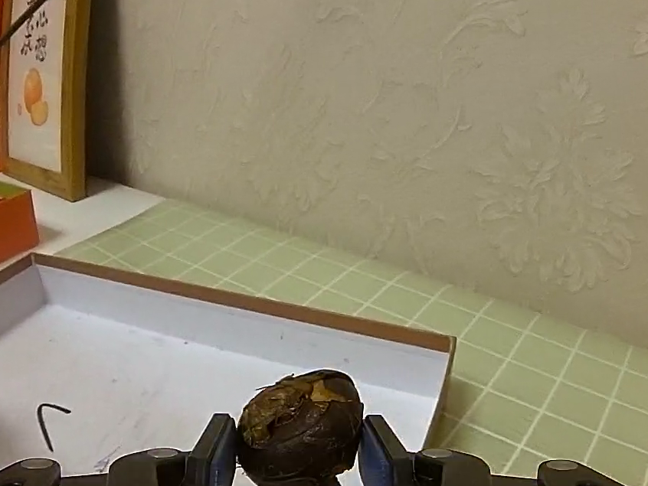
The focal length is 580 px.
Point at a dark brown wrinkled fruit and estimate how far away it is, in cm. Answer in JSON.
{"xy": [300, 426], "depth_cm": 13.2}
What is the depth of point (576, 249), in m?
0.408
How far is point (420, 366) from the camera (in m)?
0.327
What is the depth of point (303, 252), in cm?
50.9
